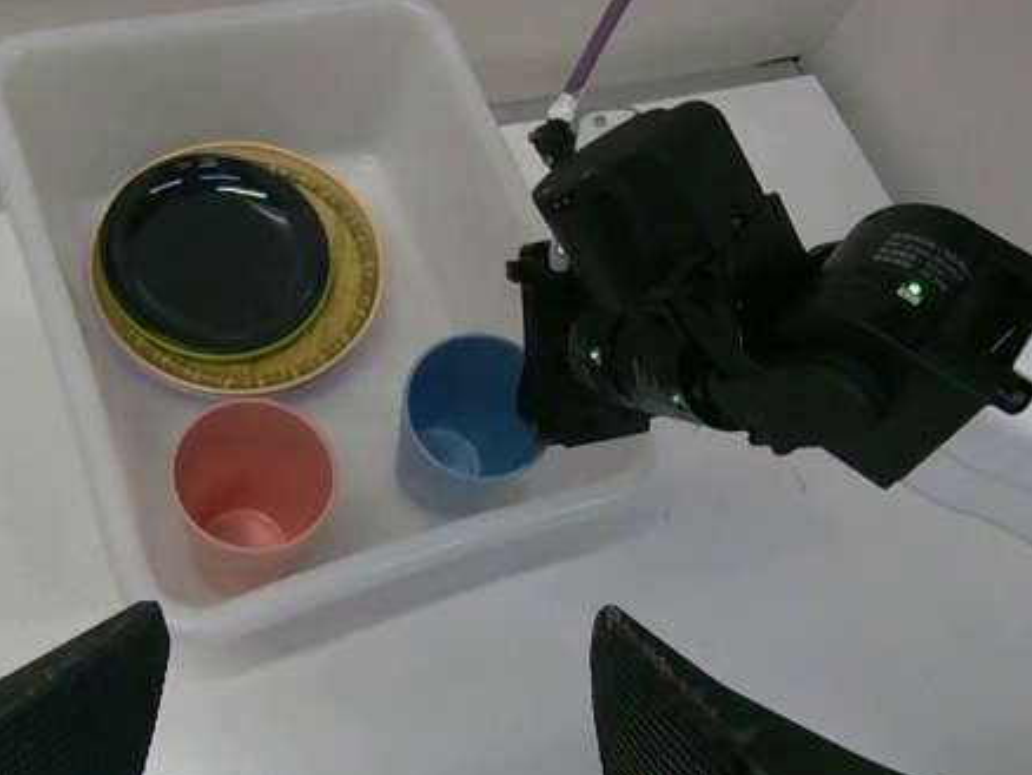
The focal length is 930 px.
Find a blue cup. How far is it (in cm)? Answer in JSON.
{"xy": [465, 436], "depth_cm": 58.6}
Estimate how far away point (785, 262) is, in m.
0.334
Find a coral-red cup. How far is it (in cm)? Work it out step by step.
Location: (255, 469)
Edges: (231, 401), (284, 574)
Apparent size = √((284 − 231)² + (574 − 401)²) = 181 px
Actual size ≈ 9.7 cm
Distance = focal length × actual size / apparent size = 930 × 9.7 / 181 = 49.8 cm
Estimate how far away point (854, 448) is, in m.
0.315
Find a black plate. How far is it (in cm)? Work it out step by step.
Location: (213, 246)
Edges: (114, 204), (316, 305)
Apparent size = √((316 − 114)² + (305 − 204)²) = 226 px
Actual size ≈ 14.7 cm
Distance = focal length × actual size / apparent size = 930 × 14.7 / 226 = 60.5 cm
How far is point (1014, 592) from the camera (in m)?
0.710
